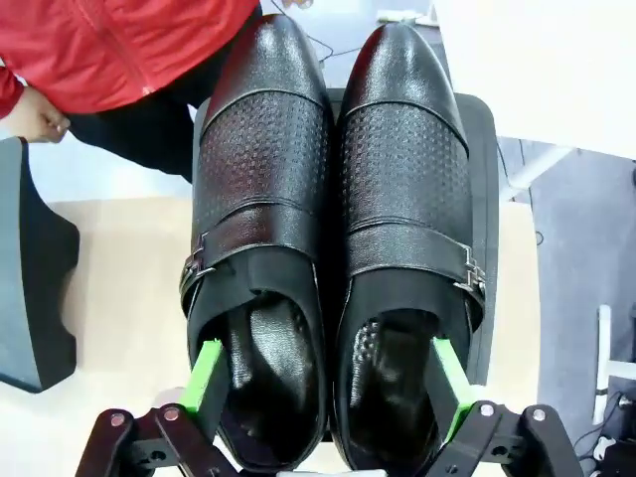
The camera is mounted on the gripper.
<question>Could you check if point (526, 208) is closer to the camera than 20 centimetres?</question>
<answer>Nope.</answer>
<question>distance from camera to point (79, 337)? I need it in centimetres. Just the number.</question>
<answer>32.4</answer>
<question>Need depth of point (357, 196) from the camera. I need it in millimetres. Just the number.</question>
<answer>159</answer>
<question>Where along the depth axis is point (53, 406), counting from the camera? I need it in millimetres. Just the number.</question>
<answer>312</answer>
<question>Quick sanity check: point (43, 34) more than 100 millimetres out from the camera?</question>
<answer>Yep.</answer>
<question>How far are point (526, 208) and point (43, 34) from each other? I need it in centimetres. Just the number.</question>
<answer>53.8</answer>
